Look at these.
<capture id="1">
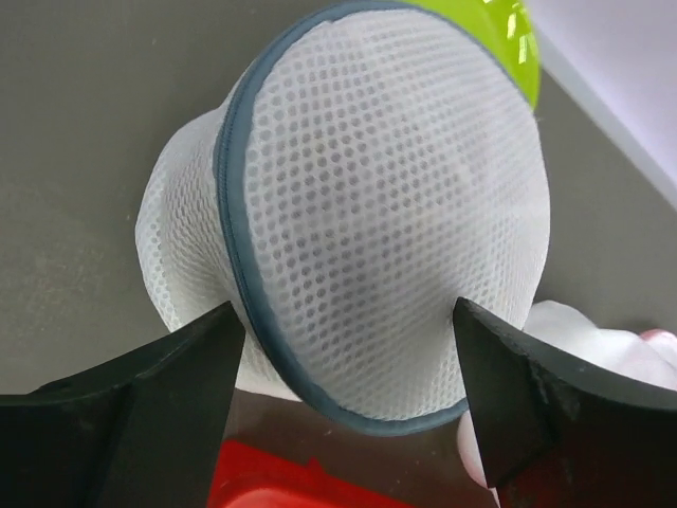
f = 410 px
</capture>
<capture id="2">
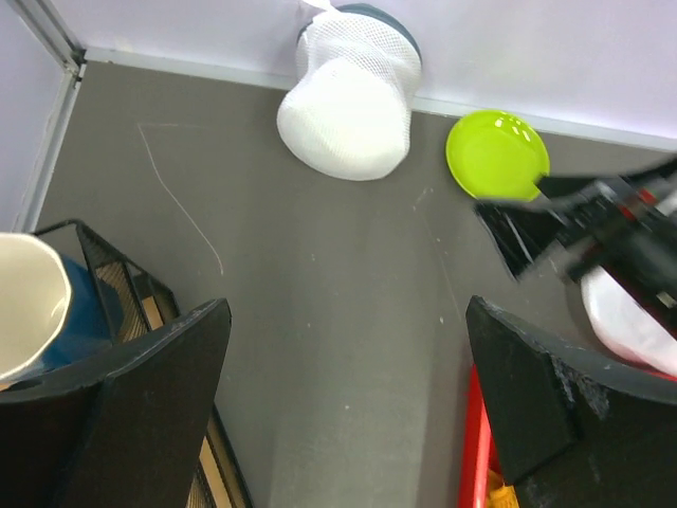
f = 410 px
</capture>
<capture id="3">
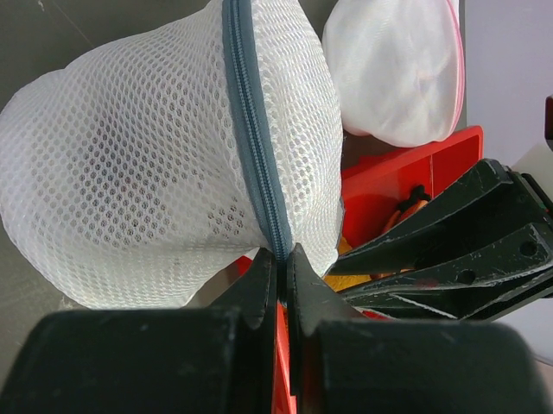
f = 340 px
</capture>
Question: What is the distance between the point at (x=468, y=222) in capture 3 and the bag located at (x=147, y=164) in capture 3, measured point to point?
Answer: It's about 187 mm.

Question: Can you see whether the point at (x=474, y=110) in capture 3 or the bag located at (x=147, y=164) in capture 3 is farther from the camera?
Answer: The point at (x=474, y=110) in capture 3, it's more distant.

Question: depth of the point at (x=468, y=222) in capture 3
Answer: 207 mm, roughly.

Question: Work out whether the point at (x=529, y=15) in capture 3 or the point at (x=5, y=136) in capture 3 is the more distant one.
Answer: The point at (x=529, y=15) in capture 3 is further away.

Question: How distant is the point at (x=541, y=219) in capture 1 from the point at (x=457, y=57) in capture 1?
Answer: Roughly 77 mm.

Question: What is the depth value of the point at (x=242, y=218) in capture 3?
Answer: The camera is 128 mm from the point at (x=242, y=218) in capture 3.

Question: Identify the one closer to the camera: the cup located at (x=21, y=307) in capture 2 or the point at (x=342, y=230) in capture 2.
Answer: Closer: the cup located at (x=21, y=307) in capture 2

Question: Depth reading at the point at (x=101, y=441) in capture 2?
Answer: About 73 mm from the camera.

